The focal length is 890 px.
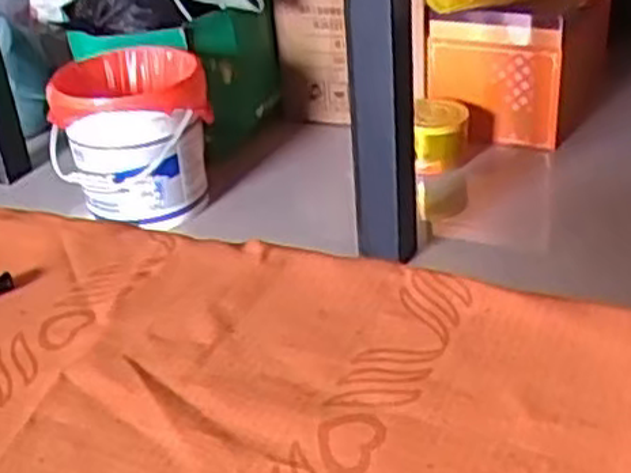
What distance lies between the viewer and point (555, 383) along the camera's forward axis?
1.344ft

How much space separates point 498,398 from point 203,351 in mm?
146

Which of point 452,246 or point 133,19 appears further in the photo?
point 452,246

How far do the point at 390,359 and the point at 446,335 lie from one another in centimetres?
3.3

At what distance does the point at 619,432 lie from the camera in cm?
37.8

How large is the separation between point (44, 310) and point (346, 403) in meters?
0.19

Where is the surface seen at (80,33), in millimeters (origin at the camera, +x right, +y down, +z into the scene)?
(-422, -366, 1586)

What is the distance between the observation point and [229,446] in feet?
1.27

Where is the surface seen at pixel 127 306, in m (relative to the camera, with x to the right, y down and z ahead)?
(-0.103, 0.038, 0.483)

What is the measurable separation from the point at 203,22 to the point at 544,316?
50.53 inches

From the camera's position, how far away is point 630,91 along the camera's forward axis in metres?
2.02

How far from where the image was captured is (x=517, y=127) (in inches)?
69.63

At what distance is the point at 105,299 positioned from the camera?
492 mm

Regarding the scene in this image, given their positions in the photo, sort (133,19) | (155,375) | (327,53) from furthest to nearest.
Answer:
1. (327,53)
2. (133,19)
3. (155,375)

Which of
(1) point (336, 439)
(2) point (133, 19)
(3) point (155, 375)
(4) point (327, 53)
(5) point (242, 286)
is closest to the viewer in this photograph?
(1) point (336, 439)

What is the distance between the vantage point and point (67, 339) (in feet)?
1.53

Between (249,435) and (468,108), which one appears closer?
(249,435)

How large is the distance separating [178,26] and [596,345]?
1.28m

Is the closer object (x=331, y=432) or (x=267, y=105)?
(x=331, y=432)

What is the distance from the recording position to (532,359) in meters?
0.43

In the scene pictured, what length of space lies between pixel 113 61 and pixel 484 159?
73.3 centimetres

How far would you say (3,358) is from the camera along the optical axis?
45.5 centimetres

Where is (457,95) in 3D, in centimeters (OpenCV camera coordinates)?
(27.6, -27.4, 174.7)
